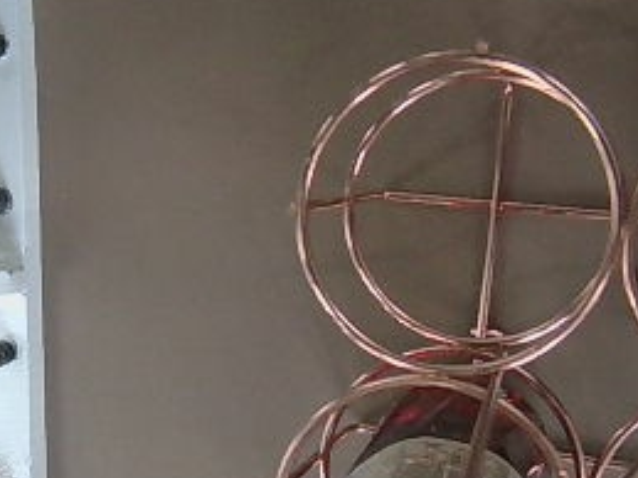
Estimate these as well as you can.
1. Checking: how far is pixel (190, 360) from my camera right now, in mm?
Estimated at 454 millimetres.
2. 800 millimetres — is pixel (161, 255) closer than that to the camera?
Yes
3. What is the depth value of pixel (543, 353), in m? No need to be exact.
Somewhere near 0.42 metres.
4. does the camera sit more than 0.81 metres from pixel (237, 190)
No
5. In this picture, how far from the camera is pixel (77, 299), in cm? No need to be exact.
The depth is 46 centimetres.
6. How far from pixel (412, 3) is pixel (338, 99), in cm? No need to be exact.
Around 4 centimetres.
